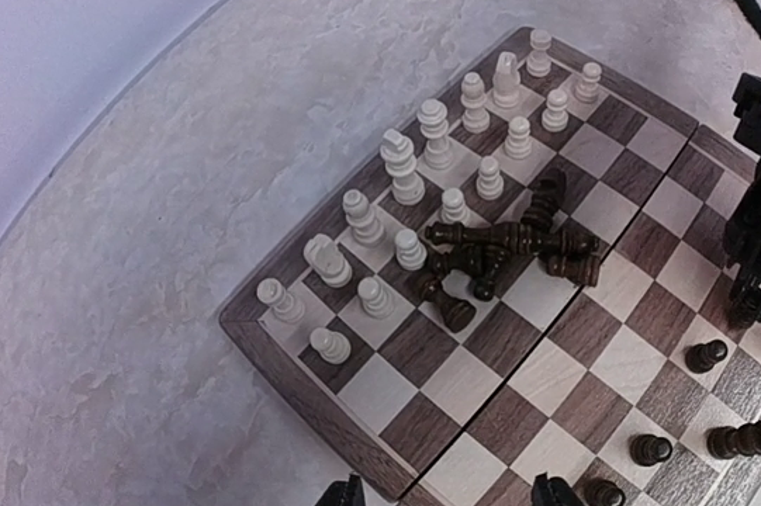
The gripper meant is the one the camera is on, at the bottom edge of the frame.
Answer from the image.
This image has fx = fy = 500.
[request] Work out how far the gripper fingertips are from the checked wooden chessboard seen at (561, 370). No need to be exact.
[reply] 153 millimeters
[request] The gripper must shift which way to line up with the round-headed dark pawn seen at (650, 450), left or right?
[reply] Right
[request] how far forward must the claw go to be level with the round-headed dark pawn seen at (650, 450)
No need to be exact.
[reply] 81 millimeters
